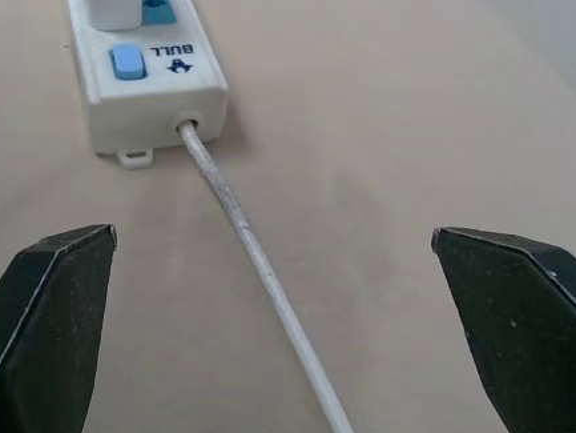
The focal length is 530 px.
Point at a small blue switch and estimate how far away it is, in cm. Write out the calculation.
Pixel: (127, 57)
Edges: (111, 65), (143, 59)
Apparent size = sqrt((143 - 111)^2 + (65 - 59)^2) = 33 px
Actual size ≈ 1.3 cm
Distance = focal length * actual size / apparent size = 530 * 1.3 / 33 = 20.9 cm
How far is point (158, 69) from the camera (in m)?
0.22
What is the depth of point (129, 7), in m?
0.22
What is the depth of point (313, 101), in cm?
27.3
